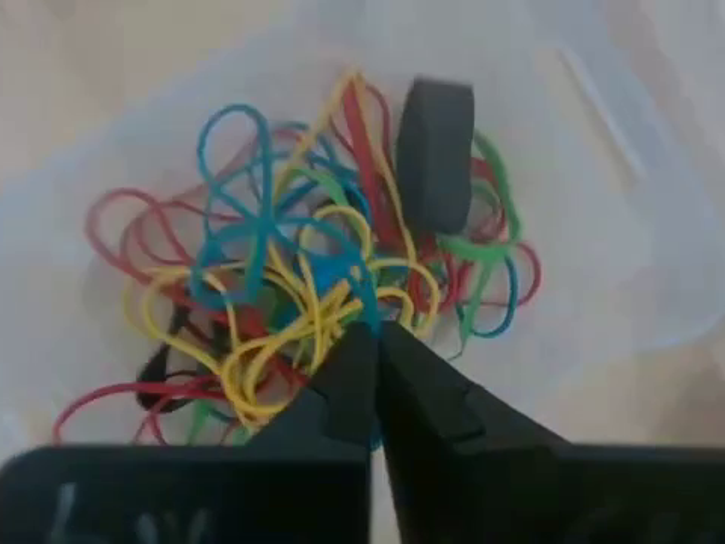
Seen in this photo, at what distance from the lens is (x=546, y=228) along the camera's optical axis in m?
0.23

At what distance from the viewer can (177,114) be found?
192 millimetres

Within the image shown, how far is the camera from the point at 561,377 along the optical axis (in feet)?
0.75

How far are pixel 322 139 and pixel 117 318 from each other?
11.0cm

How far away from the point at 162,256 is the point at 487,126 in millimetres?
149

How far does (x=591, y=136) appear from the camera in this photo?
0.757 feet

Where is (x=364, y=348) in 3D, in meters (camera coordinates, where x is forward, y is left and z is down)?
(0.091, 0.000, 0.014)

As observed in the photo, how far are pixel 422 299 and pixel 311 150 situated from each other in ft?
0.24

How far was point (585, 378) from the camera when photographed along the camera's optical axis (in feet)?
0.76

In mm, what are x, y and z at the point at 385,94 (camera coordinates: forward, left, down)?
(210, -10, -76)

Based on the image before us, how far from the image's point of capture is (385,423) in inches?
3.39

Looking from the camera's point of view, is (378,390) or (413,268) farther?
(413,268)

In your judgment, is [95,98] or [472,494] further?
[95,98]

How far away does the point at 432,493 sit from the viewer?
64 mm

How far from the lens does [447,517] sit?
0.06 metres

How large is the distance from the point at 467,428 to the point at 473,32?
20.2 cm

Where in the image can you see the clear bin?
(651, 227)

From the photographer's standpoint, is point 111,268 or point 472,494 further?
point 111,268
